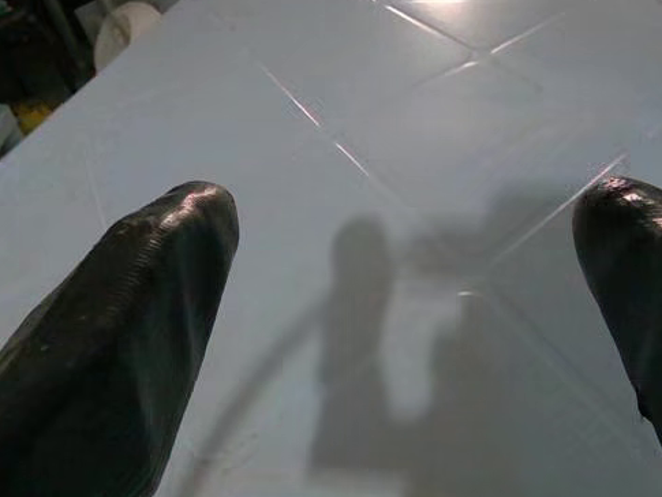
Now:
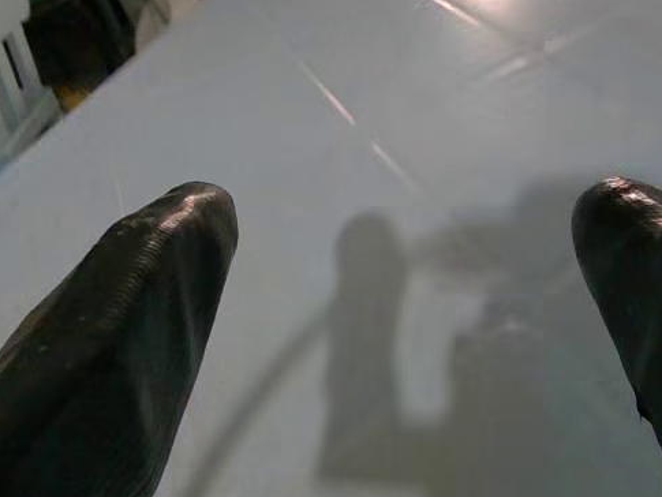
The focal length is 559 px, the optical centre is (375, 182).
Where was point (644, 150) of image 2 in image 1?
[585, 142]
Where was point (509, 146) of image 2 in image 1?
[463, 143]
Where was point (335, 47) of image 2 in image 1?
[297, 56]
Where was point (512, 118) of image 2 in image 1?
[465, 117]
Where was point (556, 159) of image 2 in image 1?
[505, 153]
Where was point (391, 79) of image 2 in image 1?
[351, 85]
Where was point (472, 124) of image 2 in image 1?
[429, 124]
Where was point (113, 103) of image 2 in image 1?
[82, 114]
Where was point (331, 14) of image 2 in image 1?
[292, 25]
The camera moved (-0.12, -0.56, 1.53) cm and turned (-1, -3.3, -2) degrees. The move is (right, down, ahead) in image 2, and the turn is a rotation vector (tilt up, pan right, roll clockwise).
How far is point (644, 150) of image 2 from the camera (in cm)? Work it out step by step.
Same point in image 1: (585, 142)
Lens distortion: small
Without the rotation = (585, 142) rotated by (1, 3.3, 2) degrees = (624, 139)
Shift in x = 624 - 644 = -20 px
Pixels from centre = 624 - 375 = 249 px
Depth = (focal length · move right - pixels from centre · move ahead) / shift = (559 · (-0.12) - 249 · 1.53) / (-20) = (-67.08 - 380.97) / (-20) = -448.05 / (-20) = 22.4 cm
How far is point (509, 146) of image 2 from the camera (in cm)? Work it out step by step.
Same point in image 1: (463, 143)
Lens distortion: small
Without the rotation = (463, 143) rotated by (1, 3.3, 2) degrees = (498, 136)
Shift in x = 498 - 509 = -11 px
Pixels from centre = 498 - 375 = 123 px
Depth = (focal length · move right - pixels from centre · move ahead) / shift = (559 · (-0.12) - 123 · 1.53) / (-11) = (-67.08 - 188.19) / (-11) = -255.27 / (-11) = 23.2 cm
